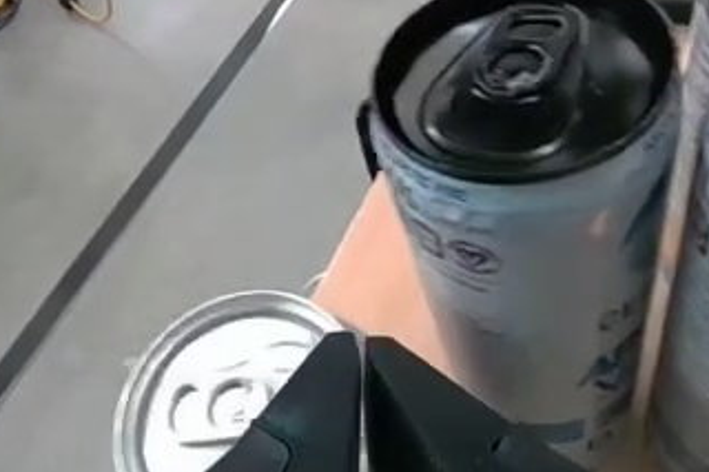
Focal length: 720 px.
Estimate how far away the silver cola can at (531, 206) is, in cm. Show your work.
Actual size ≈ 5.2 cm
Edge pixels: (388, 183), (659, 228)
Size in the image = sqrt((659 - 388)^2 + (228 - 183)^2) = 275 px
Distance from the camera = focal length * actual size / size in the image = 720 * 5.2 / 275 = 13.6 cm
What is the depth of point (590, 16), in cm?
13.3
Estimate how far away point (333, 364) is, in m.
0.092
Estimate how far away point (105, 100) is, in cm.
207.3
